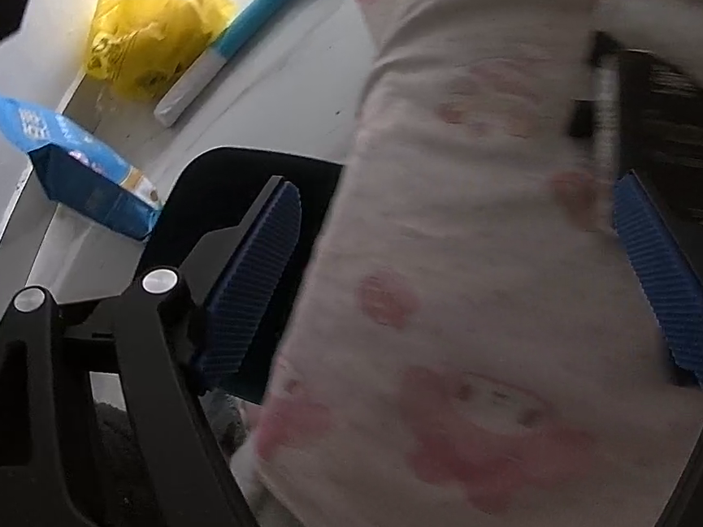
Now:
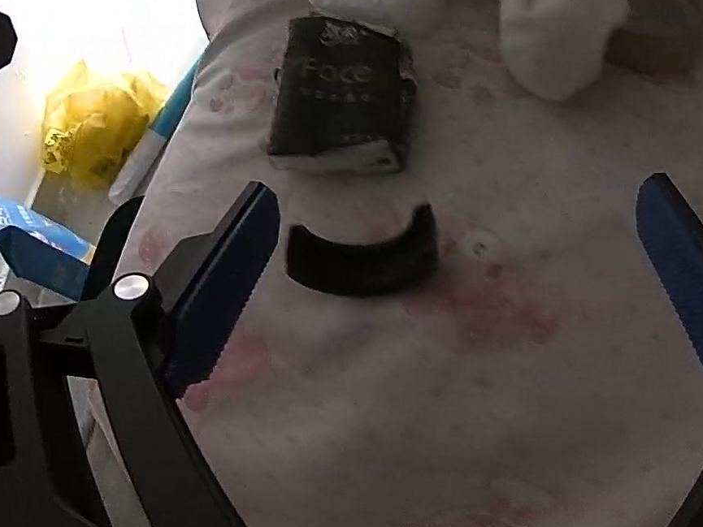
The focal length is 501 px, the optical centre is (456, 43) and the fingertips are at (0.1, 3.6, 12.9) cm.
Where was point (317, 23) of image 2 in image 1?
[639, 61]
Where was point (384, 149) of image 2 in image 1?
out of view
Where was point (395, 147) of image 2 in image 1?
out of view
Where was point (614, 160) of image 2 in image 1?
out of view
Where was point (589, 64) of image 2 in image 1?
out of view
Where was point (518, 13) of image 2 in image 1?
out of view
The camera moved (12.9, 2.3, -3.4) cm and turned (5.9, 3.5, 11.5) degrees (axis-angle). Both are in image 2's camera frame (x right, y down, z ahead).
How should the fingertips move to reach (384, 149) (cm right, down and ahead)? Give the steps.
Same point in image 1: out of view, so can't triangulate
Depth by eye ≈ 18.9 cm
Right of the camera = (x − centre x) × depth / focal length = (384 − 456) × 18.9 / 501 = -2.7 cm
Down from the camera = (y − centre y) × depth / focal length = (149 − 43) × 18.9 / 501 = 4.0 cm
From the fingertips = (right, down, depth) − fingertips = (-2.7, 4.0, 18.9) − (0.1, 3.6, 12.9) = (-2.8, 0.4, 6.0) cm
Between the fingers? no
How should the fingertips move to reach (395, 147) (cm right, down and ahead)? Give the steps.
Same point in image 1: out of view, so can't triangulate
Depth by eye ≈ 19.3 cm
Right of the camera = (x − centre x) × depth / focal length = (395 − 456) × 19.3 / 501 = -2.3 cm
Down from the camera = (y − centre y) × depth / focal length = (147 − 43) × 19.3 / 501 = 4.0 cm
From the fingertips = (right, down, depth) − fingertips = (-2.3, 4.0, 19.3) − (0.1, 3.6, 12.9) = (-2.4, 0.4, 6.4) cm
Between the fingers? no
